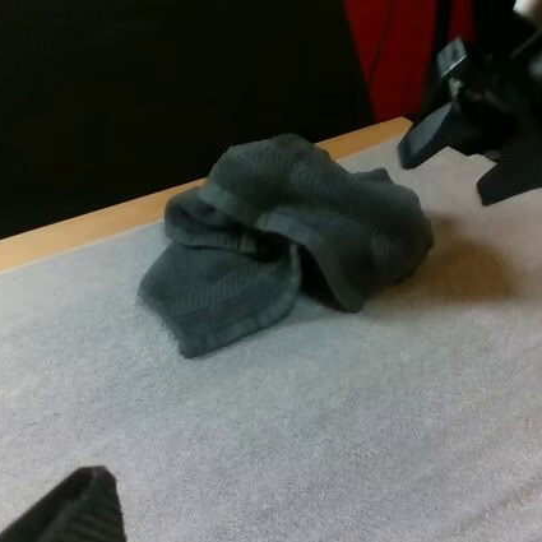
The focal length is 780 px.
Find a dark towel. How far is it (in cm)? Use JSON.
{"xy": [274, 203], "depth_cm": 68.6}
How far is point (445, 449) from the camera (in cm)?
56.2
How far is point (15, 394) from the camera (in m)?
0.602
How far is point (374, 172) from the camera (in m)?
0.786
